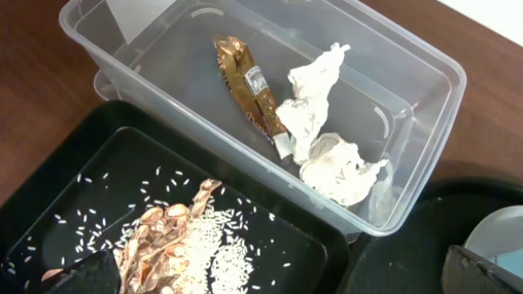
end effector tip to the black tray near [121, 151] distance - 288mm.
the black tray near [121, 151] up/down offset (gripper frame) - Down 78mm.
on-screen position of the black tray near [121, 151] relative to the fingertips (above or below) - Above.
